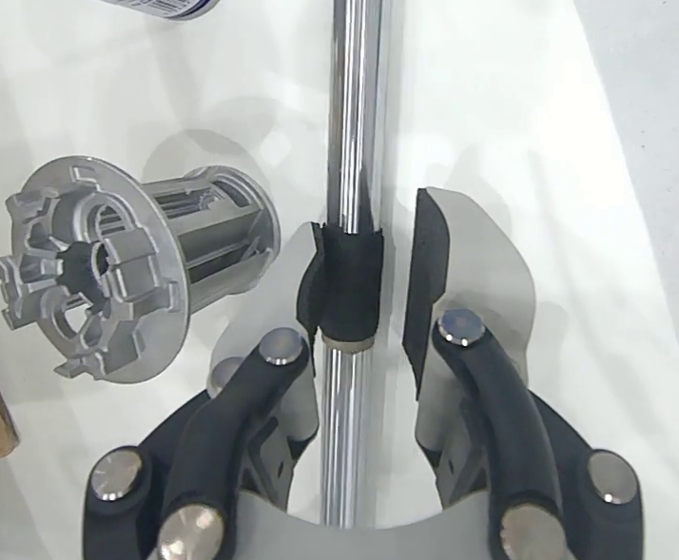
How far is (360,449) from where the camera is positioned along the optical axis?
151mm

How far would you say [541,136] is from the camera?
119mm

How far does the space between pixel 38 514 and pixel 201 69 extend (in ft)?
0.88

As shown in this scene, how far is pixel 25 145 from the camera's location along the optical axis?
0.20 m

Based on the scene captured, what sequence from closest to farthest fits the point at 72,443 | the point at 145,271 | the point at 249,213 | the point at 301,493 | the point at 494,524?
the point at 494,524, the point at 145,271, the point at 249,213, the point at 301,493, the point at 72,443

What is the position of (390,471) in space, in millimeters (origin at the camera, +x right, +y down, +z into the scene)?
(18, 71, 179)

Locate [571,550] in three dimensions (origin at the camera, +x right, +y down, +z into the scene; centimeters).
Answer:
(3.1, 3.7, 6.4)

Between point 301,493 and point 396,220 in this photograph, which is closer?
point 396,220

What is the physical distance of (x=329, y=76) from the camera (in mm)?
126

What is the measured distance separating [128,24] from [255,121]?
6.1cm

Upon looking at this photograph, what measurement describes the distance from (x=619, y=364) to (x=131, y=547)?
0.414 feet

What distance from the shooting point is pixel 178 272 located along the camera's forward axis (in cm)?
11.6

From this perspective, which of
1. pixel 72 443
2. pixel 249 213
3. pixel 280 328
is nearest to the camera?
pixel 280 328

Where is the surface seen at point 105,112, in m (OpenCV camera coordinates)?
(-0.091, -0.061, 0.176)

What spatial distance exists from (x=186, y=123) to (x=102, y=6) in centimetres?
5.5

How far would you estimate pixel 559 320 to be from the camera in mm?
135

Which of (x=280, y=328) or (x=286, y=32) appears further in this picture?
(x=286, y=32)

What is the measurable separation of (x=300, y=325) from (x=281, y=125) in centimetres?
7.9

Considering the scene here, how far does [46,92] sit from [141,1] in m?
0.09

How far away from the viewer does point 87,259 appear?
129 mm

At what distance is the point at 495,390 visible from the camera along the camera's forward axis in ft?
0.24

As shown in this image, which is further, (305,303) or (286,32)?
(286,32)

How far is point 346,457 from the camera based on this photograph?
15.0 cm
